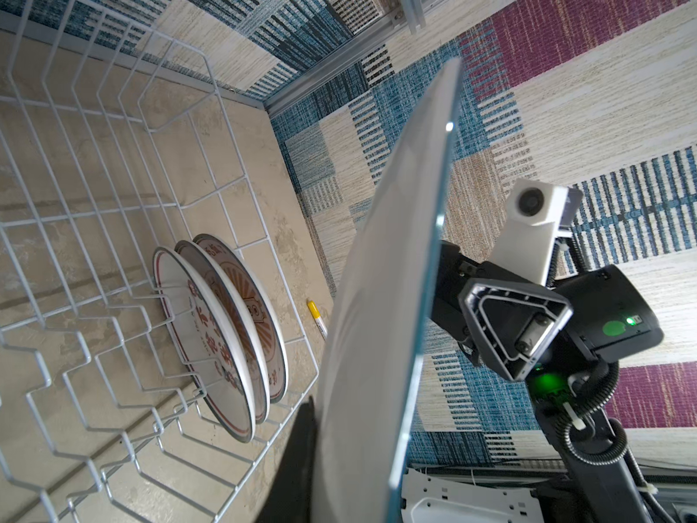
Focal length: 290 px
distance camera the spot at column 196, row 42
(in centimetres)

Approximately 46.0 centimetres

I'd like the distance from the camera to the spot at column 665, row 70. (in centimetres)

Approximately 50.6 centimetres

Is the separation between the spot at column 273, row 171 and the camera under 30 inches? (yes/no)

Yes

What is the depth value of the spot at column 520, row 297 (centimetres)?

Approximately 20.2 centimetres

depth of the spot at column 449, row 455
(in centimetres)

Approximately 82.6 centimetres

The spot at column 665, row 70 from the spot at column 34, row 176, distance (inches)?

Approximately 35.1 inches

